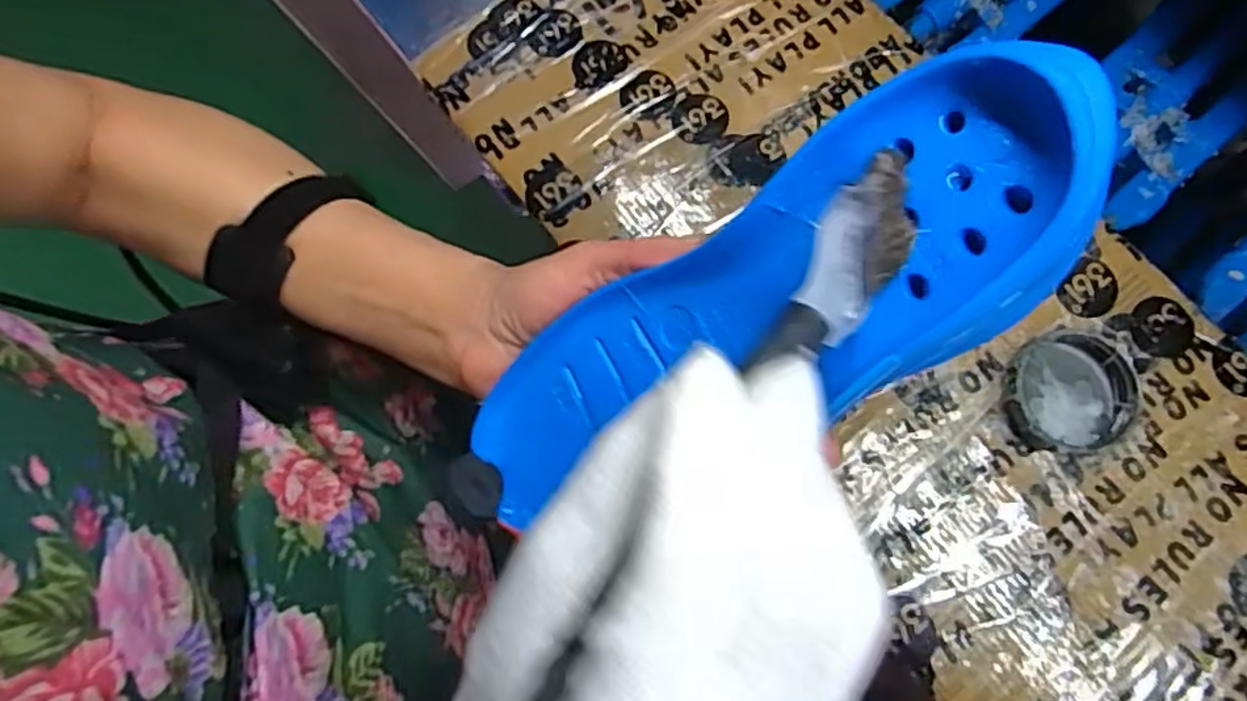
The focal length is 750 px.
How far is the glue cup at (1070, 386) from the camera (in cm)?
38.4
